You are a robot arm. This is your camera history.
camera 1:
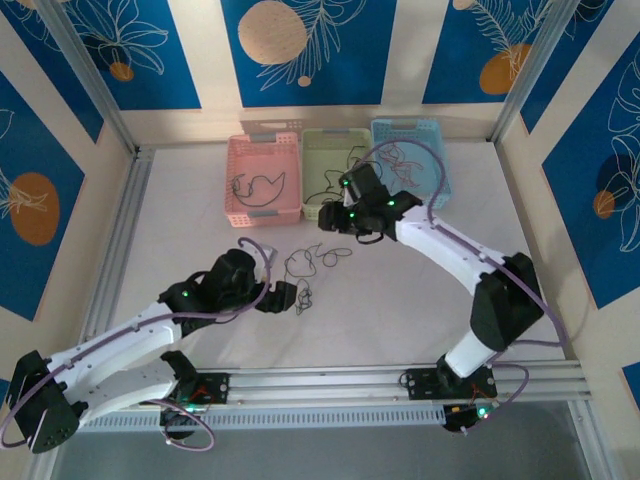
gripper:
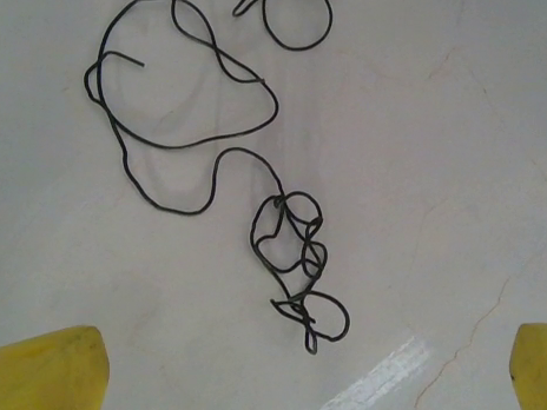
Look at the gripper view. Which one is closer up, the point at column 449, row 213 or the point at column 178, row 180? point at column 178, row 180
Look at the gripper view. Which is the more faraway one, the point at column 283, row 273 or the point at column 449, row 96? point at column 449, row 96
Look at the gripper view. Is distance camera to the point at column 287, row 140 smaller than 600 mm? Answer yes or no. Yes
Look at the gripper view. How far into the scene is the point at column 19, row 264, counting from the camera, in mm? 198
